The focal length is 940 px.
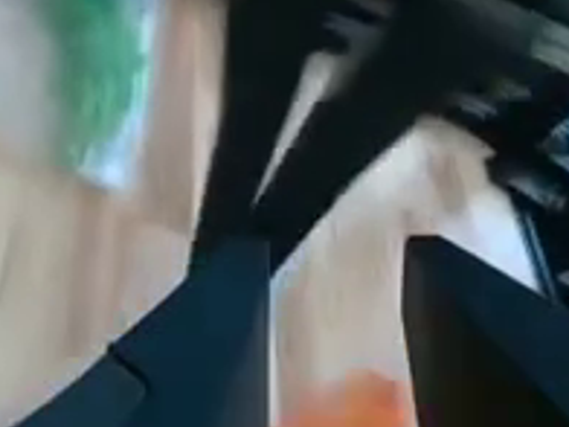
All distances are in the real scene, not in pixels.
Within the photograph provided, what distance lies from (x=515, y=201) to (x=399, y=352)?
0.24 metres

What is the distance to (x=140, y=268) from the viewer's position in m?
0.41

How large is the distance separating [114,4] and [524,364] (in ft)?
1.44

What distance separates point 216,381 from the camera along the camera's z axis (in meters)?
0.07

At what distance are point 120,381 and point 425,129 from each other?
2.023 ft

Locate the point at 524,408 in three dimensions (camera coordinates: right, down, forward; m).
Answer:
(0.018, 0.015, 0.073)

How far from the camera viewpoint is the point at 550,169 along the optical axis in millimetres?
744

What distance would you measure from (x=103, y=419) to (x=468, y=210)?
58.8 centimetres

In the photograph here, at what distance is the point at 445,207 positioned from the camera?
2.038ft

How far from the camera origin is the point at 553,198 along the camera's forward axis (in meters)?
0.77

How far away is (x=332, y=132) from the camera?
18.2cm

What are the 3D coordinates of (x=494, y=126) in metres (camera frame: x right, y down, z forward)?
(0.158, -0.067, 0.711)

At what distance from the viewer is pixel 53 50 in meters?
0.45

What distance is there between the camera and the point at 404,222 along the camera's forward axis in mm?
578

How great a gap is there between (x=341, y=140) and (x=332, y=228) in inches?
13.42

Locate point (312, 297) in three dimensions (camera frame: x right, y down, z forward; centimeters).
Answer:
(1.3, 4.1, 47.4)

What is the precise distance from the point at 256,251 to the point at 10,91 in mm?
349

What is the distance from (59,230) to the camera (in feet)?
1.29
